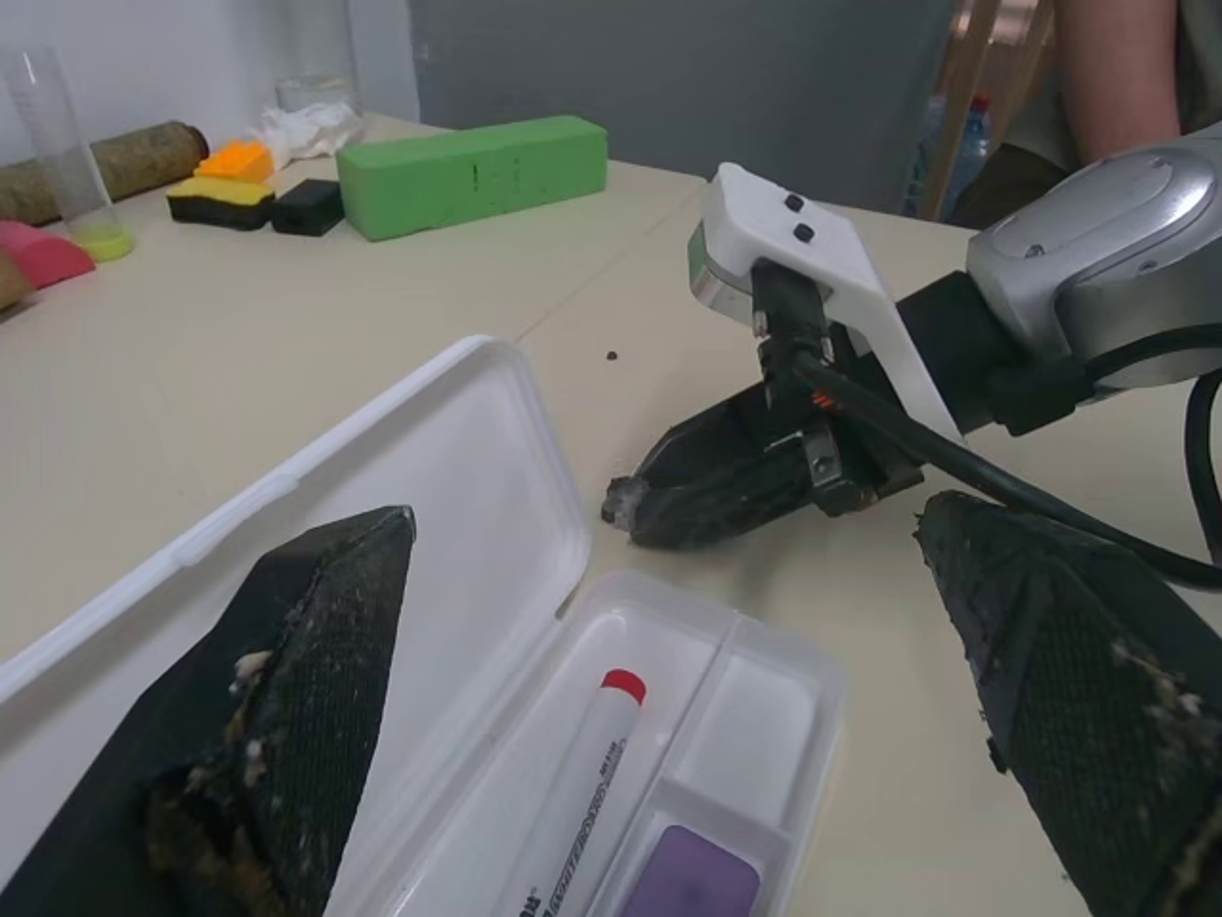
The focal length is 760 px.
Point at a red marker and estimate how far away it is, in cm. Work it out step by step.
Pixel: (571, 801)
Edge pixels: (553, 789), (599, 809)
Span in the image = √((599 - 553)² + (809 - 789)²) = 50 px
True span ≈ 1.4 cm
Distance = focal length × true span / span in the image = 760 × 1.4 / 50 = 21.3 cm
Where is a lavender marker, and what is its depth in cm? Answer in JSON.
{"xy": [680, 883], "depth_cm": 17.8}
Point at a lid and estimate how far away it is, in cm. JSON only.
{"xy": [478, 478], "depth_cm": 21.7}
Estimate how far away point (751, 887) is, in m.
0.178
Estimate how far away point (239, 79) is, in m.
0.710
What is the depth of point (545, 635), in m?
0.239
